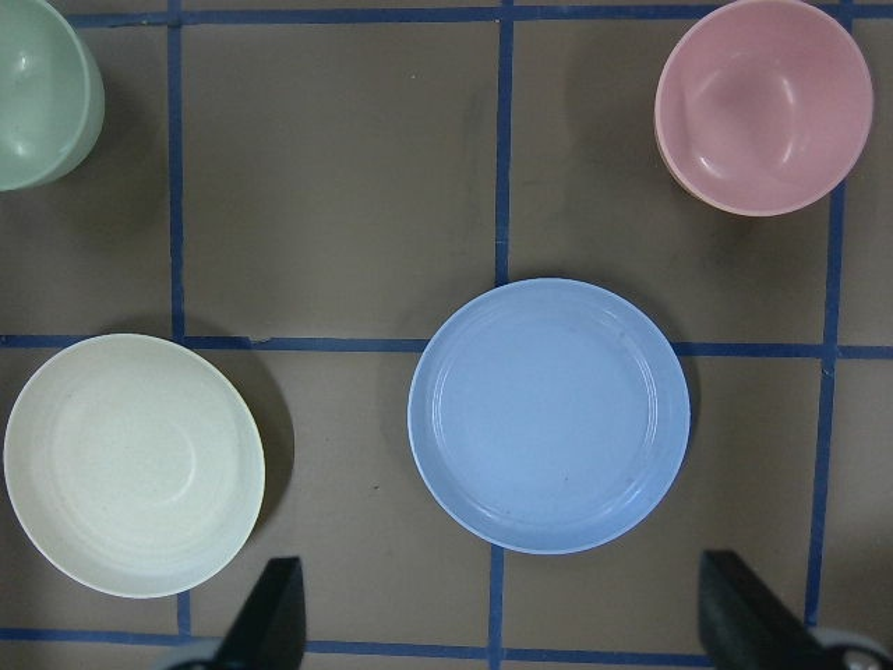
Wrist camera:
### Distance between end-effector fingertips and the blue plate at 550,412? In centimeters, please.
33.3 cm.

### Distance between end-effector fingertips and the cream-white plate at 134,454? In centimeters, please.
42.6 cm.

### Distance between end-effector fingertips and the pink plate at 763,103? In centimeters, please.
42.3 cm.

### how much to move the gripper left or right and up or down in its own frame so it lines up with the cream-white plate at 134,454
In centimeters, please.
Left by 25.6 cm and down by 7.2 cm.

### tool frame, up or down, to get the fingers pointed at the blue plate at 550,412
Down.

